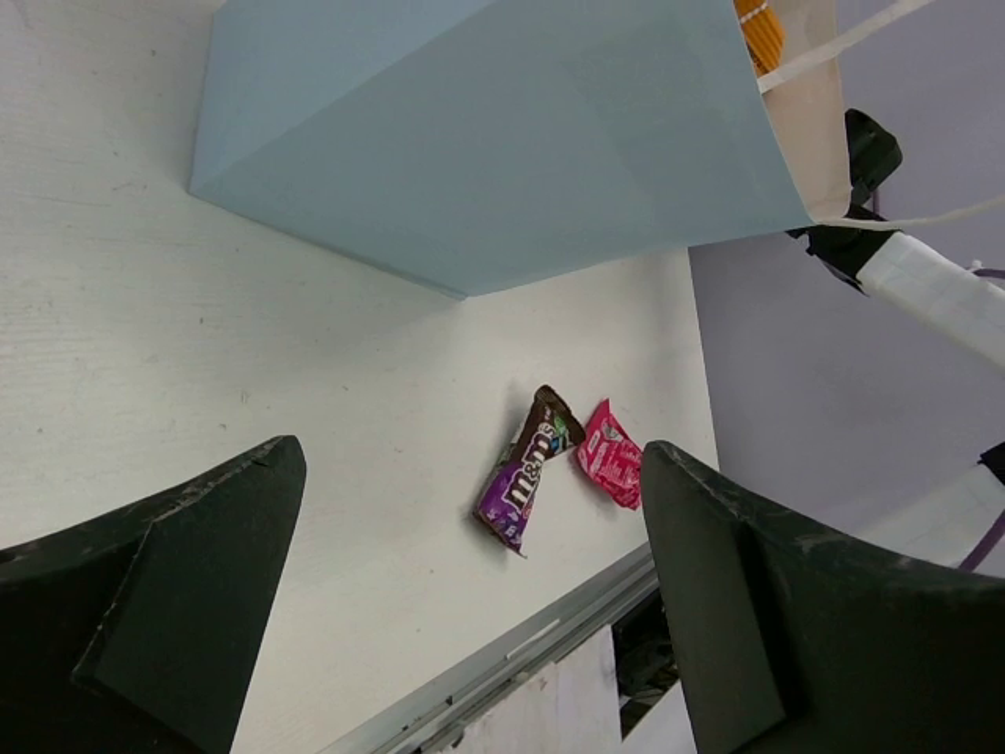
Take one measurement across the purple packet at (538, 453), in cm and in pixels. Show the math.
True size ≈ 12.0 cm
Edges: (495, 533), (566, 403)
Apparent size = √((566 - 495)² + (533 - 403)²) = 148 px
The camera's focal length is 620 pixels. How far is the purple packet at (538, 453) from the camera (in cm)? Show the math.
Depth = focal length · true size / apparent size = 620 · 12.0 / 148 = 50.3 cm
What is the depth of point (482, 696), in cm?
45.2
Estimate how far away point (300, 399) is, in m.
0.358
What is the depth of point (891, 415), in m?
0.745
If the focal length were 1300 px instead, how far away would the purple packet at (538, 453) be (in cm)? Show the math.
Depth = focal length · true size / apparent size = 1300 · 12.0 / 148 = 105.4 cm
